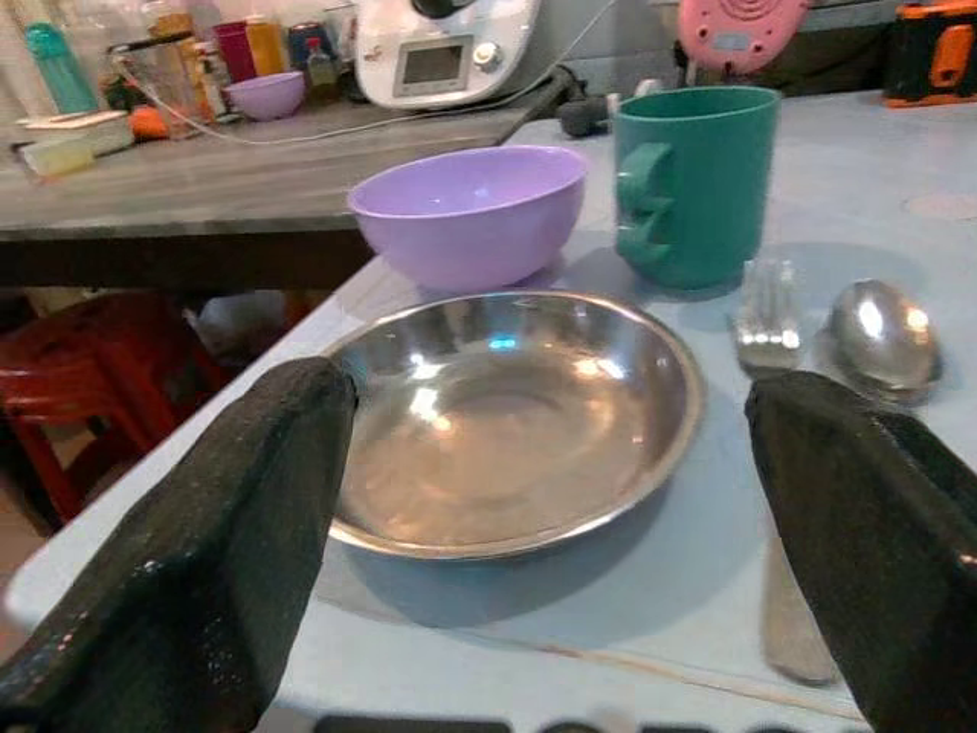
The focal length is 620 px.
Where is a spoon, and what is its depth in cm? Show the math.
Position in the image: (883, 344)
Edges: (835, 303), (933, 385)
Size in pixels = sqrt((933 - 835)^2 + (385 - 303)^2) = 128 px
Actual size ≈ 5.3 cm
Distance from the camera = focal length * actual size / size in pixels = 620 * 5.3 / 128 = 25.7 cm
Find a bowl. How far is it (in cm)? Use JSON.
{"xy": [469, 220], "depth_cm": 30.0}
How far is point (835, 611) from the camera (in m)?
0.077
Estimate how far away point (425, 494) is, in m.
0.230
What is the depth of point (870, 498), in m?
0.068
